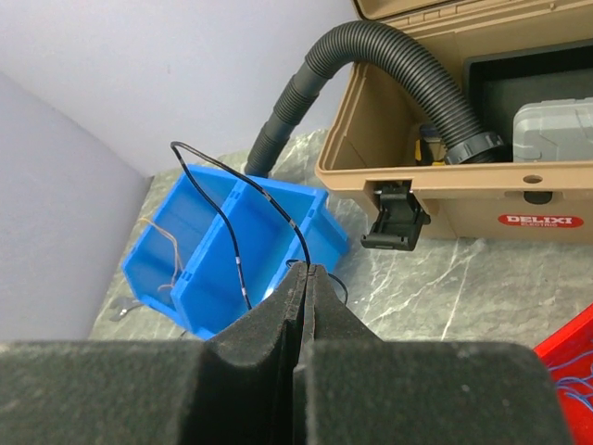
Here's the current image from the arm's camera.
- the camera and point (250,245) less than 40 cm apart? Write 1 for yes and 0 for no.
- 0
- Is the distance from the camera to point (351,49) smaller than the distance from the camera to point (82,291)? Write 1 for yes and 0 for no.
- 1
- depth from camera for point (221,123)
- 81.3 cm
- What's the distance from my viewpoint to point (587,254)?
- 41.8 cm
- the camera and point (421,304) less than 20 cm apart? Write 1 for yes and 0 for no.
- 0
- Where along the depth axis is point (153,331), counting from the camera?
- 72.7 cm
- I want to know how far point (221,123) is from point (153,331).
- 41.2 cm
- Can you estimate how far point (421,304) is from point (82,291)?
- 71.1 cm
